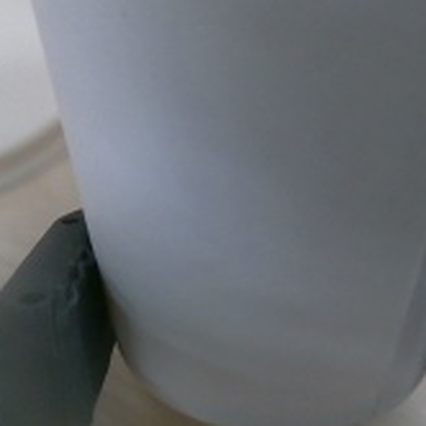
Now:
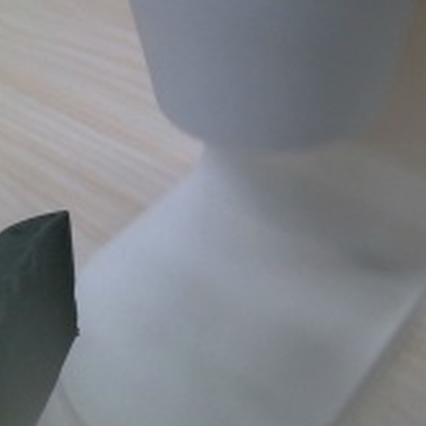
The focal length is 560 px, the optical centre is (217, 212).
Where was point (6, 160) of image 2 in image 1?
out of view
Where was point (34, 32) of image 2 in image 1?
out of view
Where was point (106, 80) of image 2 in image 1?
out of view
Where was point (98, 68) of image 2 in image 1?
out of view
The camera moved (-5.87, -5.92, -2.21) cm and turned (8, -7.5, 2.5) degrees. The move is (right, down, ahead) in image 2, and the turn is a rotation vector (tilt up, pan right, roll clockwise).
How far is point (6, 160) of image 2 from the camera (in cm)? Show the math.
Match in image 1: out of view, so can't triangulate
Depth by eye ≈ 26.5 cm
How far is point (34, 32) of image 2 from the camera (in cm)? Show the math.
Match in image 1: out of view, so can't triangulate
Depth by eye ≈ 35.9 cm
